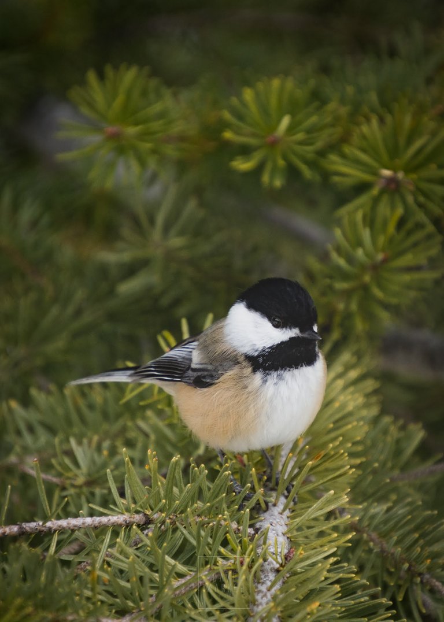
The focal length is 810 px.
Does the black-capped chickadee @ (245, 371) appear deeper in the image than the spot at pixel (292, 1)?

no

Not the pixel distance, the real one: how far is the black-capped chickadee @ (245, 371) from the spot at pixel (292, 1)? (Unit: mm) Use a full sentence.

The spot at pixel (292, 1) lies at a distance from the black-capped chickadee @ (245, 371) of about 230 millimeters.

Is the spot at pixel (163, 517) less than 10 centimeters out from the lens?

no

